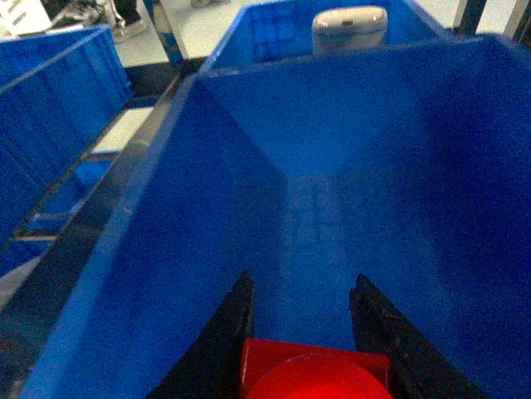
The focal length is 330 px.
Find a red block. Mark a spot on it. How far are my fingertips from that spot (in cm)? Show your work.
Where the fingertips would meet: pixel (299, 281), depth: about 10.1 cm
Red block: pixel (314, 375), depth: about 6.6 cm
Ahead = object depth - fingertip depth = 6.6 - 10.1 = -3.5 cm
Right of the fingertips: about 0.0 cm
Down from the fingertips: about 1.1 cm
Straight-line distance = sqrt(ahead^2 + right^2 + down^2) = sqrt((-3.5)^2 + 0.0^2 + 1.1^2) = 3.7 cm
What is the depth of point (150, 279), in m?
0.24
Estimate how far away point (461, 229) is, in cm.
38.3
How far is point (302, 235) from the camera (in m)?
0.42
